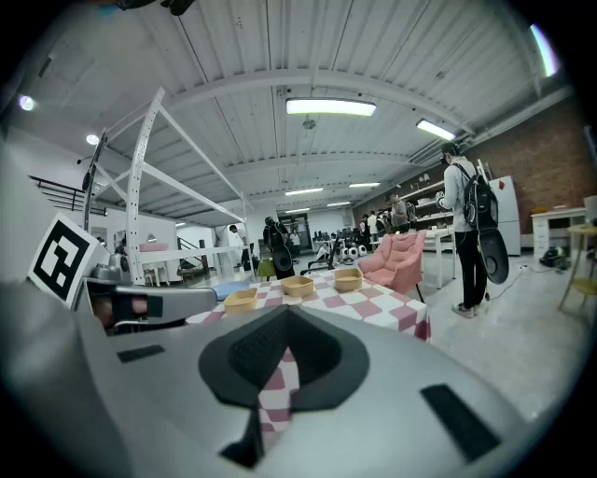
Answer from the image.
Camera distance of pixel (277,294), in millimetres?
about 606 millimetres
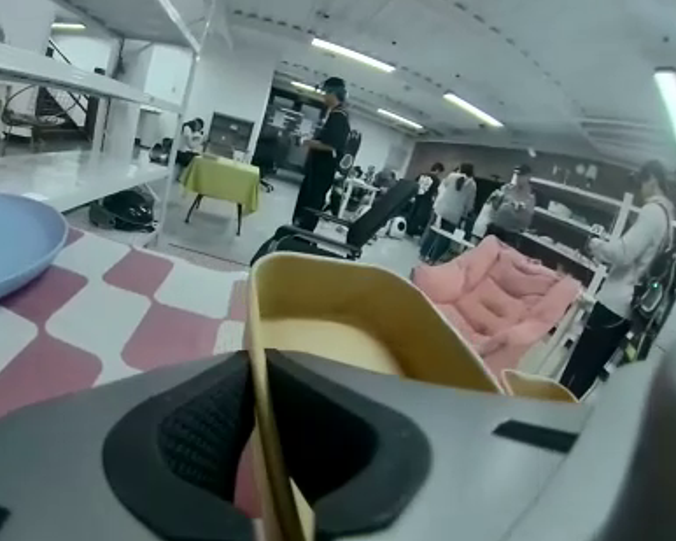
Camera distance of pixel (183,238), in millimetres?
about 1952 millimetres
